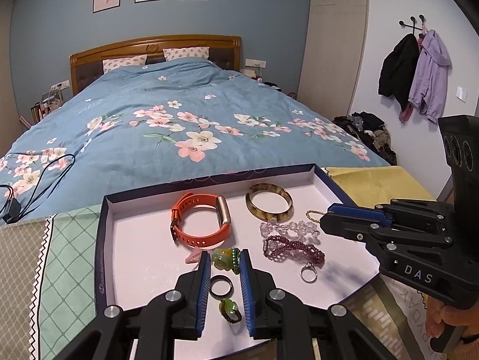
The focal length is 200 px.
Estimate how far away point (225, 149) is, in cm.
49.5
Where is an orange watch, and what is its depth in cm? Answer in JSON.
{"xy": [189, 201], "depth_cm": 23.5}
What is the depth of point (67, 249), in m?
0.181
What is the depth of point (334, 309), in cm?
6.5
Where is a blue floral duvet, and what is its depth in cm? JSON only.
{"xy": [178, 122], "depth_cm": 57.6}
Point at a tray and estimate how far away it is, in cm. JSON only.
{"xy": [139, 262], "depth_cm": 18.4}
